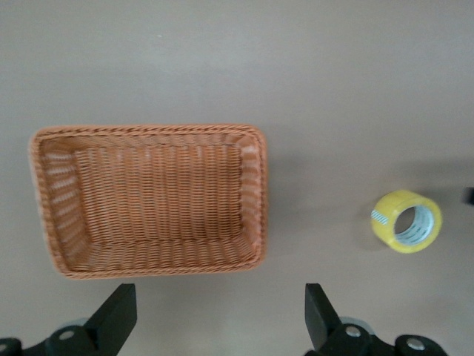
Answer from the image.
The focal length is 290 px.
Length of the brown basket at column 148, row 200 in cm? No need to be exact. Tell me briefly. -> 34 centimetres or so.
Tell me if the brown basket at column 148, row 200 would slide into a 20 centimetres opening without touching the sides. (yes/no) -> no
camera to the brown basket at column 148, row 200 distance pls
I need it in cm. No need to be exact. Tell me briefly. -> Roughly 50 centimetres from the viewpoint.
Along the viewing direction, how far away is the tape at column 406, row 222 in cm? No need to be exact. Tell me briefly. -> I'd estimate 56 centimetres.
